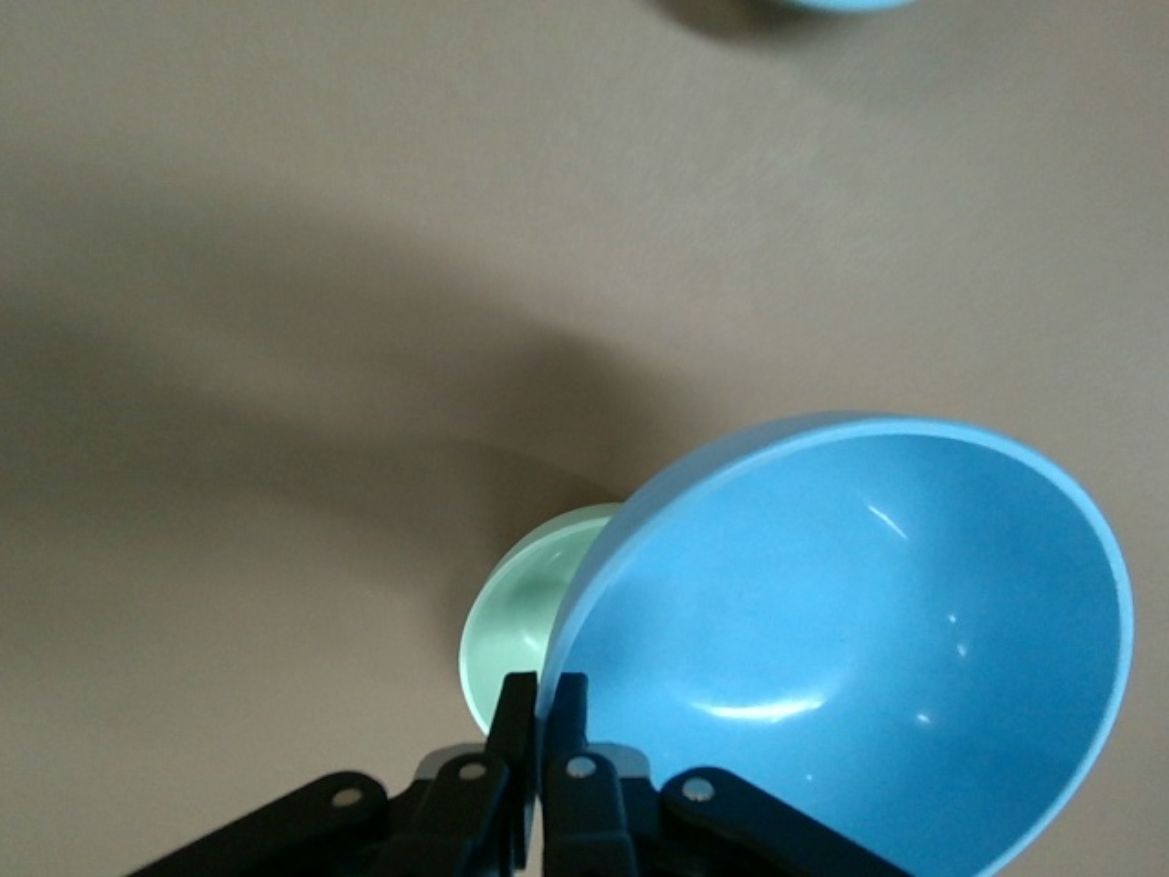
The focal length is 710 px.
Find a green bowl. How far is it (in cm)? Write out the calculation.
Position in the image: (514, 612)
Edges: (471, 710), (568, 512)
Apparent size = sqrt((568 - 471)^2 + (710 - 512)^2) = 220 px
Actual size: about 9.2 cm
Distance = focal length * actual size / apparent size = 710 * 9.2 / 220 = 29.7 cm
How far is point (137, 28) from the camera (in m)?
0.251
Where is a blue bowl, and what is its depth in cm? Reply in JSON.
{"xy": [866, 612], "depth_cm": 19.7}
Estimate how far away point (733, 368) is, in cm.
31.5
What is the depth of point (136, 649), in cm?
33.2
